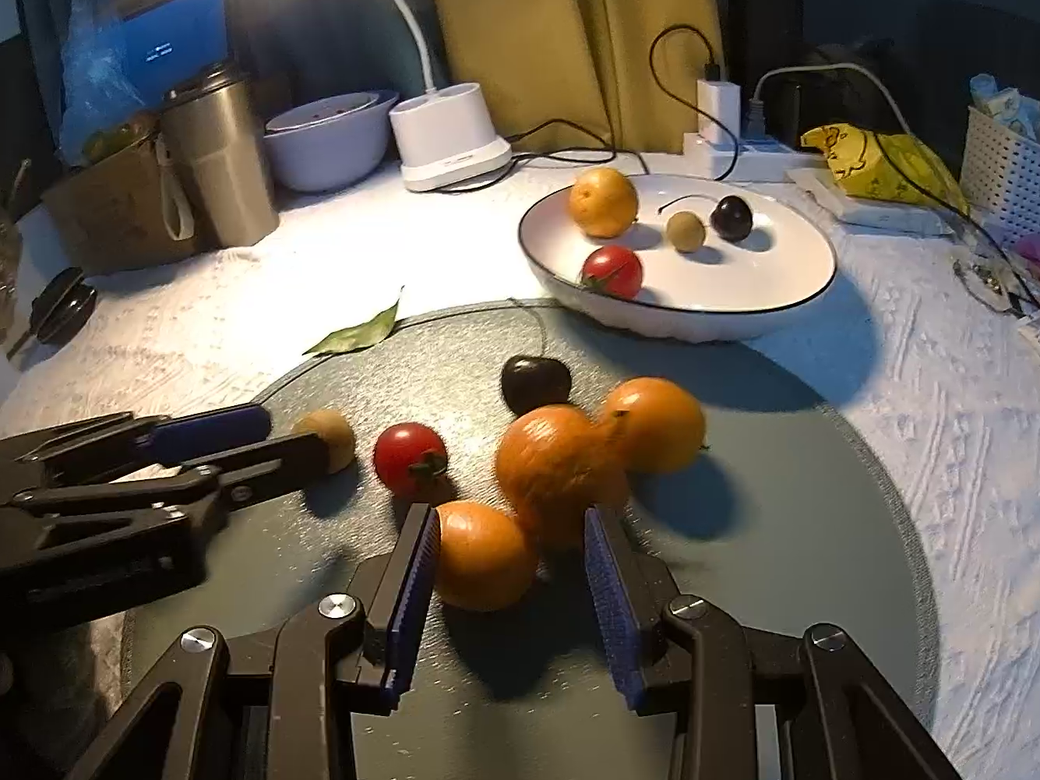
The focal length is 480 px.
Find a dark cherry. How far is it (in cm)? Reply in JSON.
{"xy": [532, 382], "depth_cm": 18.1}
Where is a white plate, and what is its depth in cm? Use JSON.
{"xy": [722, 290], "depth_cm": 23.4}
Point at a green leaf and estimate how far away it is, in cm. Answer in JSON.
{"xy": [350, 340], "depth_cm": 24.8}
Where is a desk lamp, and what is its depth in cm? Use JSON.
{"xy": [445, 132], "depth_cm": 40.3}
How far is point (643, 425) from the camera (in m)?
0.151
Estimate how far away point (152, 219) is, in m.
0.337
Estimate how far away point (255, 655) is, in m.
0.065
